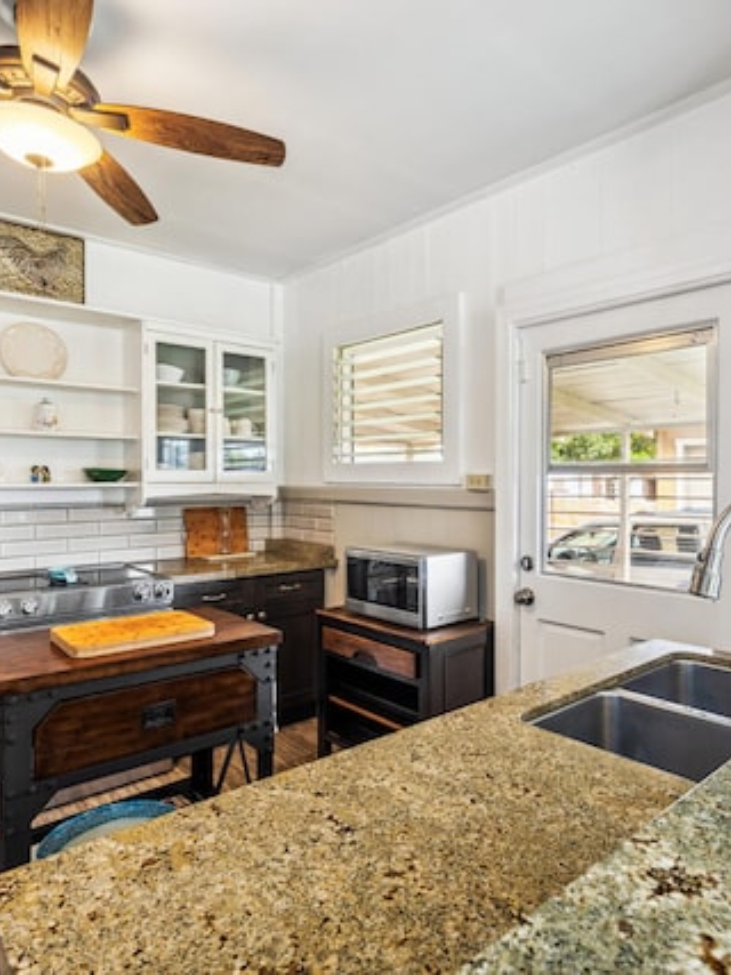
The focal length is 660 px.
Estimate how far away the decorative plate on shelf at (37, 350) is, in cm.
330.3
